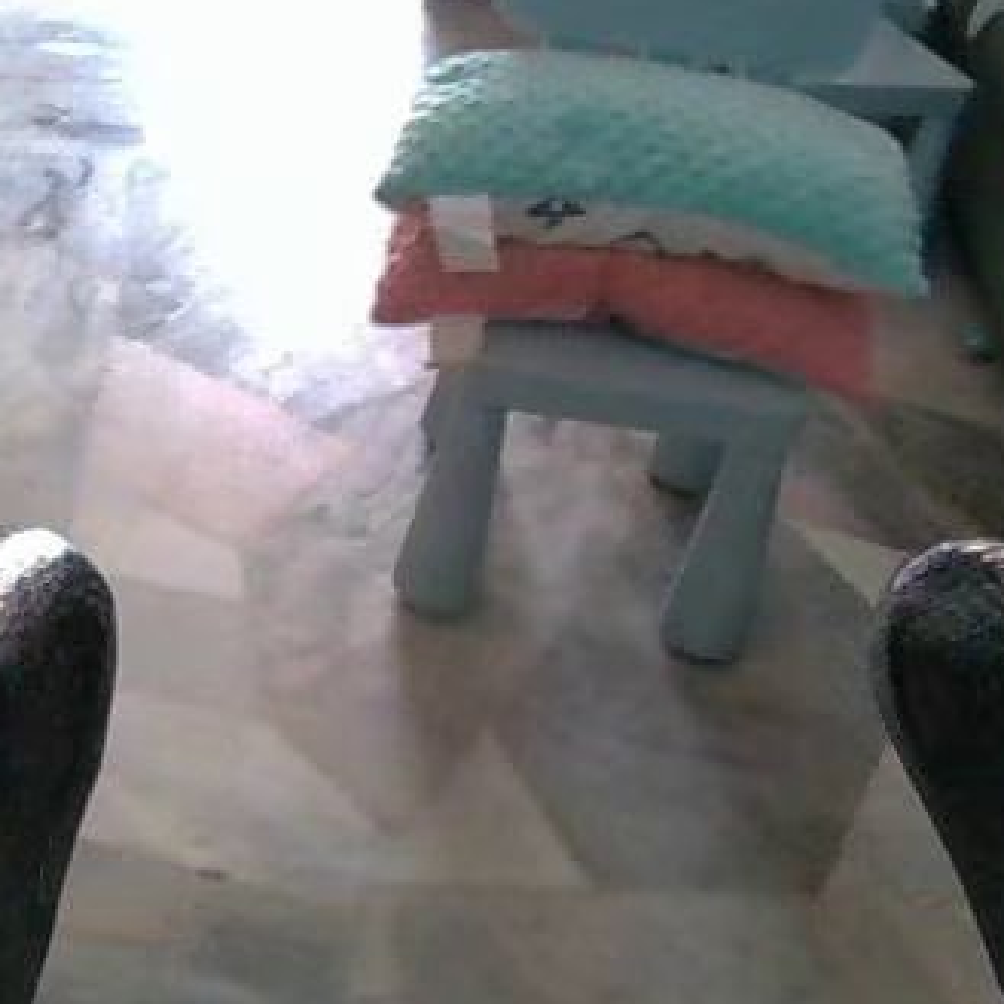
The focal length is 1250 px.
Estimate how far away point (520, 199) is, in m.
1.03
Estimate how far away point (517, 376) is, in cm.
107.9
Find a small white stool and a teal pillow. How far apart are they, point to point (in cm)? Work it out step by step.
Small white stool: pixel (724, 419), depth ≈ 108.6 cm
Teal pillow: pixel (508, 123), depth ≈ 103.5 cm
Offset in the image plane ≈ 30.9 cm
Depth offset = 108.6 - 103.5 = 5.1 cm
Straight-line distance = sqrt(offset in the image plane^2 + depth offset^2) = sqrt(30.9^2 + 5.1^2) = 31.3 cm
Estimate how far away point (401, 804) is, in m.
1.09
